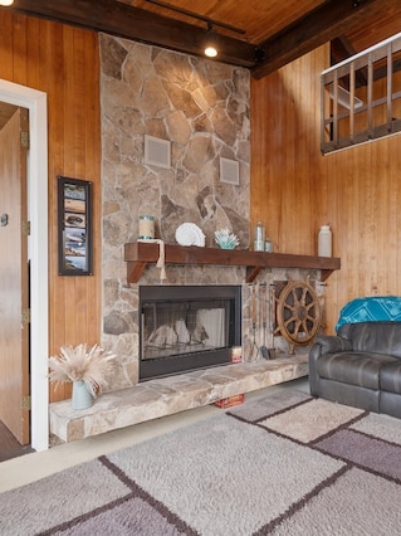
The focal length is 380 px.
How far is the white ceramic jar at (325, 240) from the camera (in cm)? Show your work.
Endpoints: (324, 224), (324, 257)
Actual size ≈ 40.4 cm
Size in the image = 257 - 224 = 33 px
Distance from the camera = focal length * actual size / size in the image = 380 * 40.4 / 33 = 465.2 cm
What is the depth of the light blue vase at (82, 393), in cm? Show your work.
Endpoints: (81, 380), (81, 409)
Actual size ≈ 20.2 cm
Size in the image = 409 - 380 = 29 px
Distance from the camera = focal length * actual size / size in the image = 380 * 20.2 / 29 = 264.7 cm
